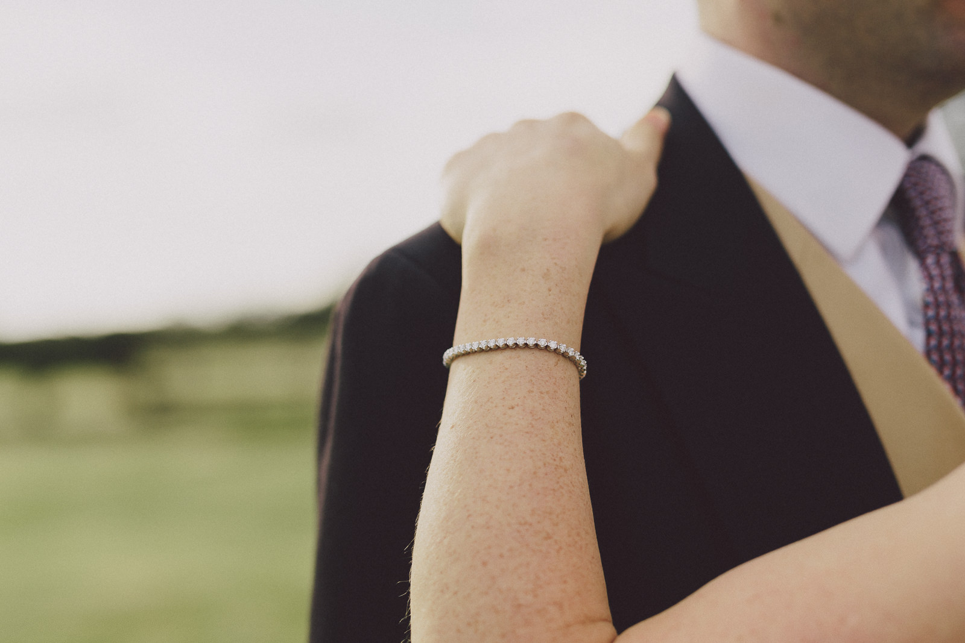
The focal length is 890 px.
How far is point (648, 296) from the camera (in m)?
0.367
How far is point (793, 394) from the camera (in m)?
0.348
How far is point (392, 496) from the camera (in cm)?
35.6
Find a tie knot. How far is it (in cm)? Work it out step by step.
Pixel: (927, 207)
Edges: (923, 156), (931, 254)
Apparent span = sqrt((931 - 923)^2 + (254 - 156)^2) = 98 px
Actual span: about 4.8 cm
Depth = focal length * actual span / apparent span = 890 * 4.8 / 98 = 43.6 cm
